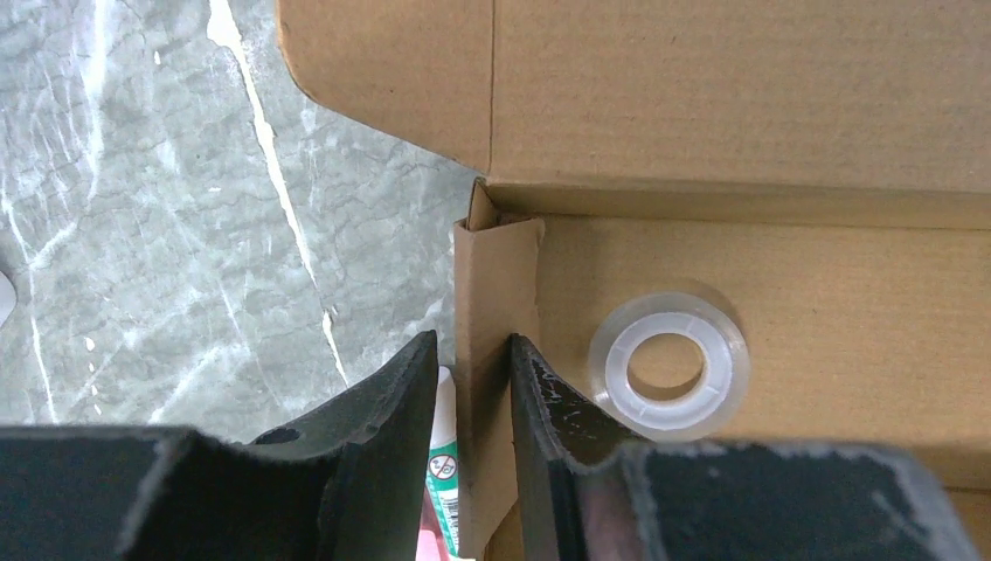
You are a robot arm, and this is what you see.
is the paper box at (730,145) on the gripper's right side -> Yes
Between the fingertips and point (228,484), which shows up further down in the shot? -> Point (228,484)
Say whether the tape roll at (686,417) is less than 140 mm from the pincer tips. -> Yes
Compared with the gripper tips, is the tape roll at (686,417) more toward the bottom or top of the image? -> Bottom
